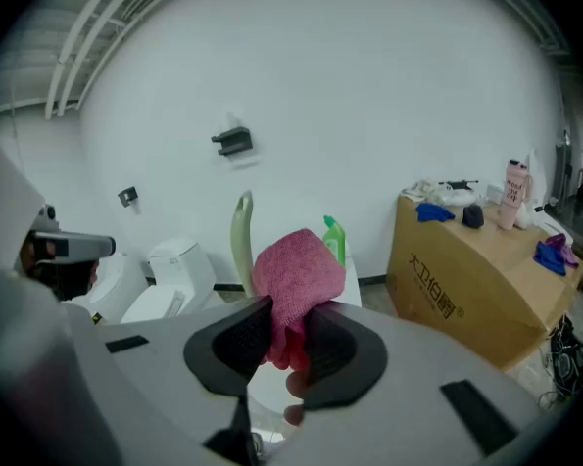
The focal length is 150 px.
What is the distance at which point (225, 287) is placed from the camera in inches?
43.31

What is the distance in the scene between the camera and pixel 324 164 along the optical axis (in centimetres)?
63.4

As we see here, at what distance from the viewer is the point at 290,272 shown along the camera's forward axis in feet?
0.331

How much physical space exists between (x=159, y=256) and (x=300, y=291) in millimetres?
951

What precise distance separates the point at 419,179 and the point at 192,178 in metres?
1.234

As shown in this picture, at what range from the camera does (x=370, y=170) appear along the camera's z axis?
0.617 m

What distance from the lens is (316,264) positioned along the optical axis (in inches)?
4.05

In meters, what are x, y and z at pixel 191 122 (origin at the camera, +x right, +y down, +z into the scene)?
(-0.525, -0.577, 0.573)

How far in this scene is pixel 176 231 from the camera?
0.921 m

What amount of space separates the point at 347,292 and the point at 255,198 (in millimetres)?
607

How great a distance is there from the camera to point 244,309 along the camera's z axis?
8.2 centimetres

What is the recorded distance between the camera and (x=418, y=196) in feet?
1.833

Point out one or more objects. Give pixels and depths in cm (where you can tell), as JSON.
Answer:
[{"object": "cloth", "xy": [297, 272], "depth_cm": 10.0}, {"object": "brush handle", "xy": [240, 237]}]

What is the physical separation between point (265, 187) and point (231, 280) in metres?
0.762

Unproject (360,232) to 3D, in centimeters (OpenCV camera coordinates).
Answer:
(37.5, -0.1, 77.0)

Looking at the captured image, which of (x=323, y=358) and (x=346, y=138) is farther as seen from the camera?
(x=346, y=138)

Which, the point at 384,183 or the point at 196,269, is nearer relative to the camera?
the point at 384,183

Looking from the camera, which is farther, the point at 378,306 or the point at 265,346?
the point at 378,306
